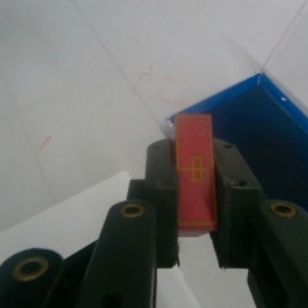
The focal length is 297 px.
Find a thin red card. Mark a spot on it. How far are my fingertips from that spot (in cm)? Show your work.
Where the fingertips would meet: pixel (186, 164), depth ≈ 11.2 cm
Thin red card: pixel (196, 171), depth ≈ 8.9 cm
Ahead = object depth − fingertip depth = 8.9 − 11.2 = -2.3 cm
Right of the fingertips ≈ 0.1 cm
Down from the fingertips ≈ 0.1 cm
Straight-line distance = √(ahead² + right² + down²) = √((-2.3)² + 0.1² + 0.1²) = 2.3 cm
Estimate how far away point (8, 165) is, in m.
0.21
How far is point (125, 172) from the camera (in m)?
0.21
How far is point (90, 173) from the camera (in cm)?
20.9
